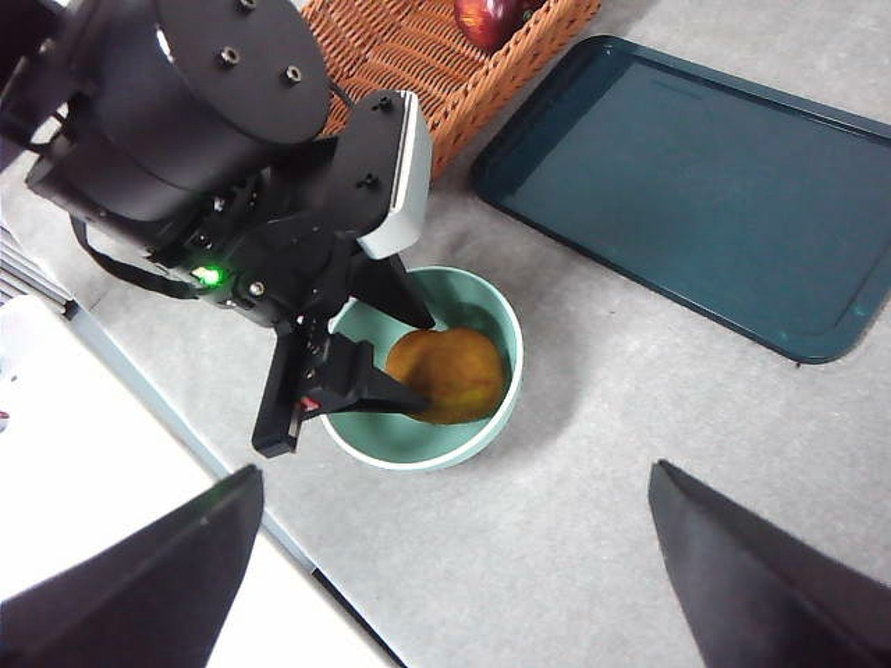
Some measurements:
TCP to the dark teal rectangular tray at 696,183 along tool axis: 12 in
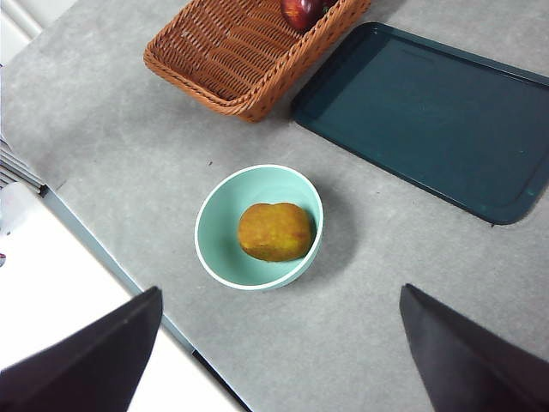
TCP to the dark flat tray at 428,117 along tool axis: 12 in
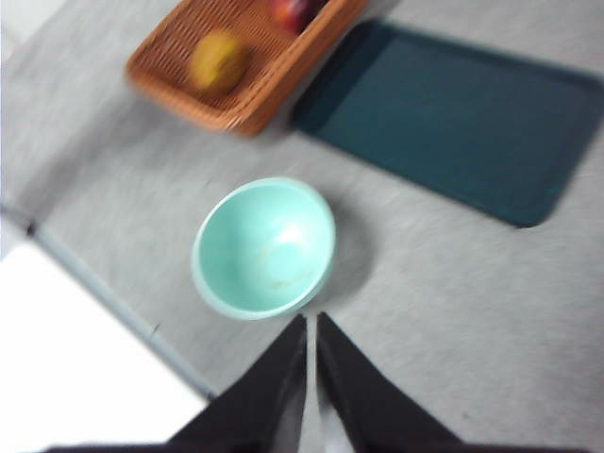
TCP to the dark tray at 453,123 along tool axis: 12 in
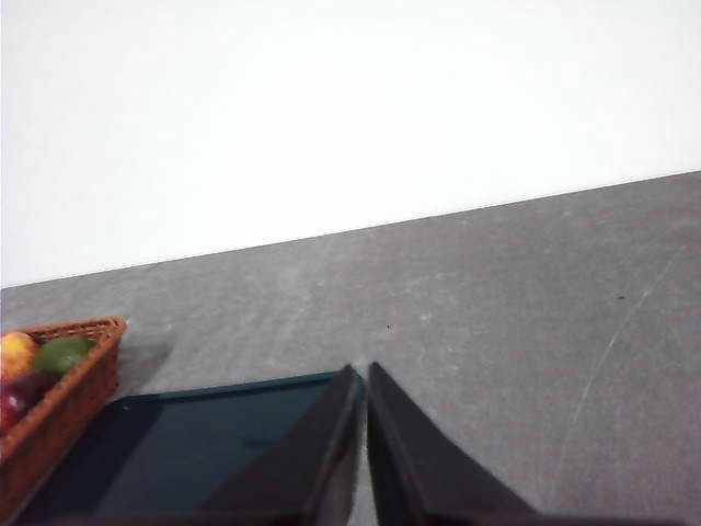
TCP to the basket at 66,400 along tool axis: 10 in
